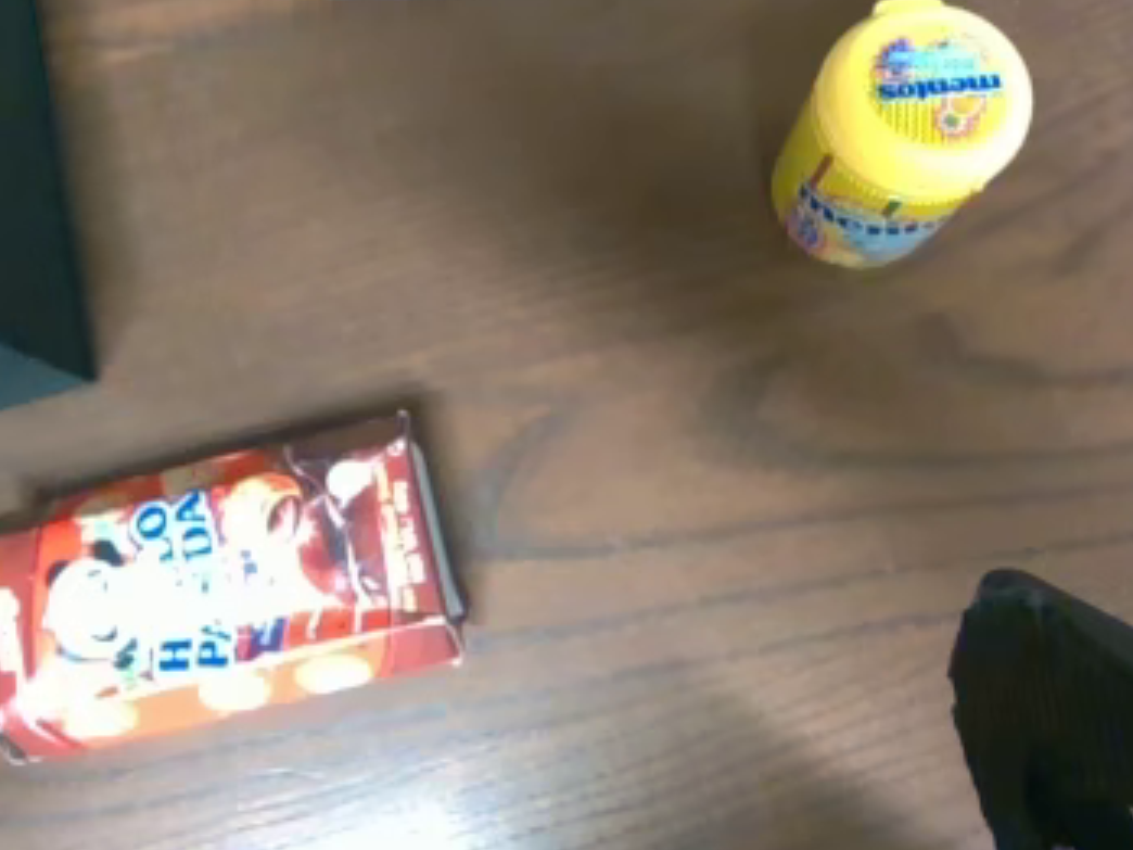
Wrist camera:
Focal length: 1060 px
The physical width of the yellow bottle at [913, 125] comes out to 5 centimeters.
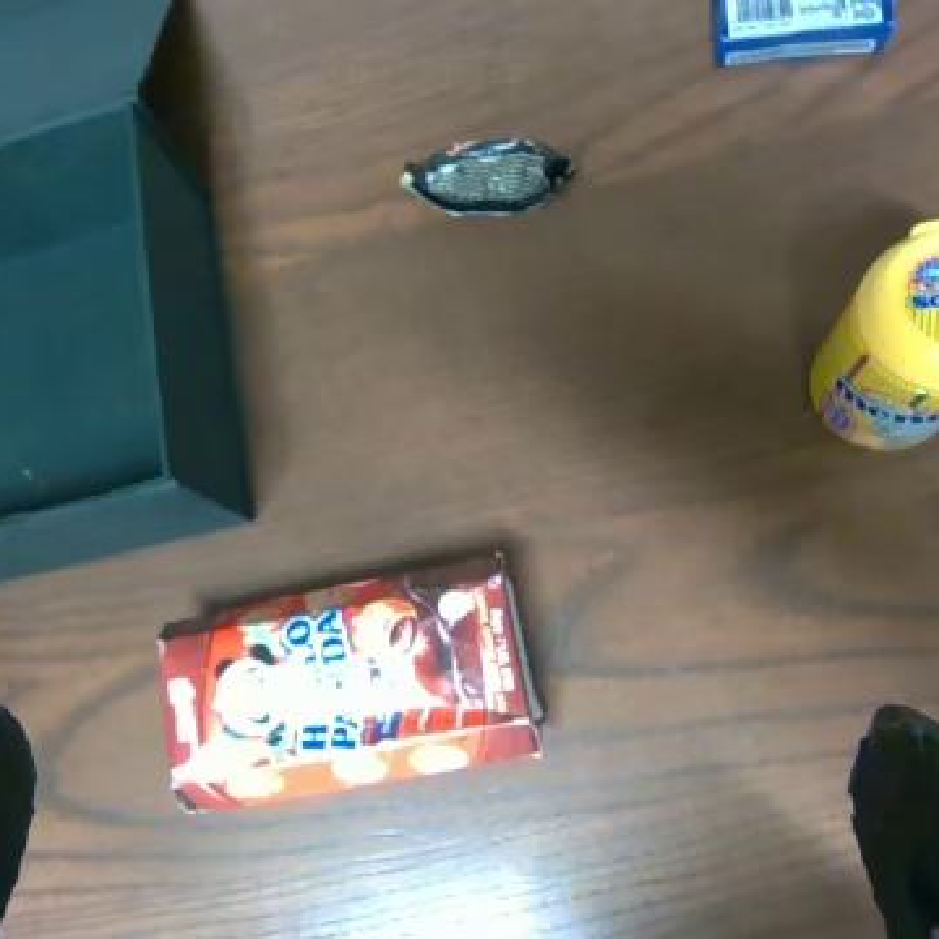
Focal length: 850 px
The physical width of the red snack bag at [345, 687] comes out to 8 centimeters.
